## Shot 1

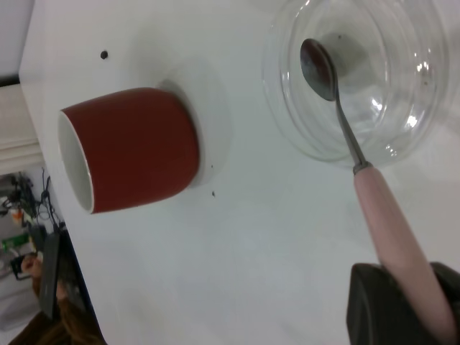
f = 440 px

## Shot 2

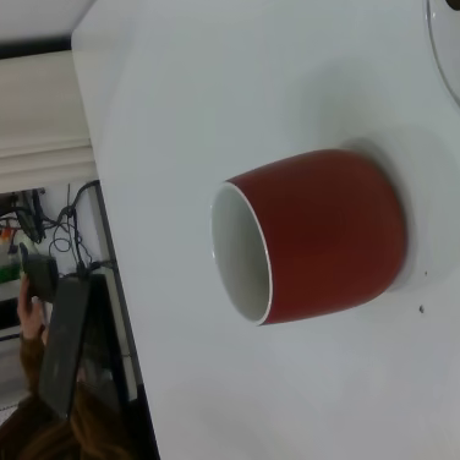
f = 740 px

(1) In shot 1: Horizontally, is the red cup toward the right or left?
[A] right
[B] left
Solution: B
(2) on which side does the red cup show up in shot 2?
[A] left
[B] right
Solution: B
